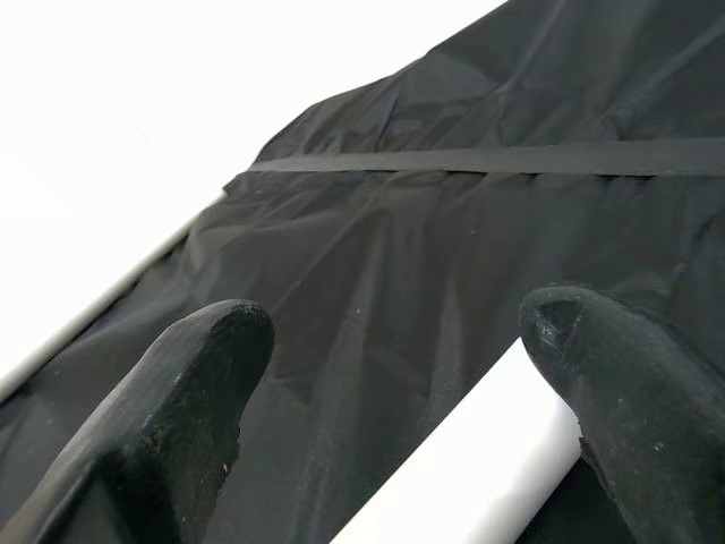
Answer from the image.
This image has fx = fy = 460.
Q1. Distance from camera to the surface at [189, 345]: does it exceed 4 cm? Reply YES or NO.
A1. YES.

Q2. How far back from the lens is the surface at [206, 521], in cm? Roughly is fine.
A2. Approx. 7 cm.

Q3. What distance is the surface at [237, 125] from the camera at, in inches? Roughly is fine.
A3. Approx. 23 in.

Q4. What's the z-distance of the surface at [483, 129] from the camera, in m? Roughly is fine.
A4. Approx. 0.24 m.

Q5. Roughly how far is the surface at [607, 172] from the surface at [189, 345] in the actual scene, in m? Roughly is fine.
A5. Approx. 0.16 m.

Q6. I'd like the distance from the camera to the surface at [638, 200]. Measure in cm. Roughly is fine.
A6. Approx. 16 cm.

